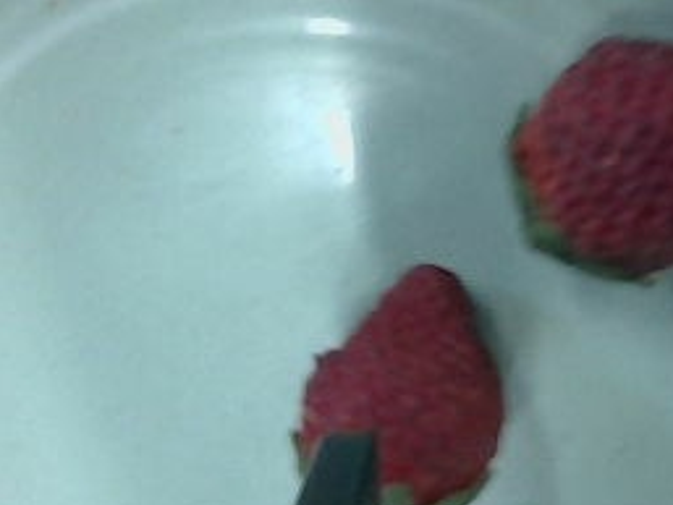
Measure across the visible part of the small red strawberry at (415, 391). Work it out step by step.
Real size ≈ 2.6 cm
Endpoints: (338, 348), (495, 436)
Size in pixels = √((495 - 338)² + (436 - 348)²) = 180 px
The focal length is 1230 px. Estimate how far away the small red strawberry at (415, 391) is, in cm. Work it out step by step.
Depth = focal length · real size / size in pixels = 1230 · 2.6 / 180 = 17.8 cm
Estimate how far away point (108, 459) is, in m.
0.20
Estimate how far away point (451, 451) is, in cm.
17.0
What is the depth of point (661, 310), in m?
0.19
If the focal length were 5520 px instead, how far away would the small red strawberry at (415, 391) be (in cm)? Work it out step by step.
Depth = focal length · real size / size in pixels = 5520 · 2.6 / 180 = 79.7 cm
